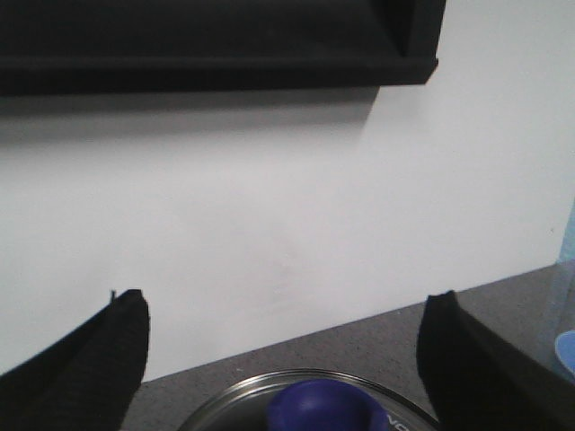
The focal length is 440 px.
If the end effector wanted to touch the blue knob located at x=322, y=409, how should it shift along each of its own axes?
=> 17 mm right, then 91 mm down, then 61 mm forward
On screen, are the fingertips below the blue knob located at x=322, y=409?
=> no
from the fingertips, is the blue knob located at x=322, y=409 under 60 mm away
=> no
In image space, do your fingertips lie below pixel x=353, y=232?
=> yes
